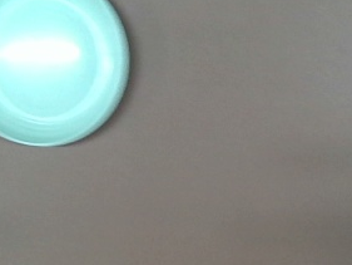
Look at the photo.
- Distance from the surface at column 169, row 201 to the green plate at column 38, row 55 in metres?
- about 0.231 meters
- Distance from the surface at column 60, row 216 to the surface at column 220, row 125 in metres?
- about 0.228 meters
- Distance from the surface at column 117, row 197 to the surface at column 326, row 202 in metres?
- about 0.260 meters
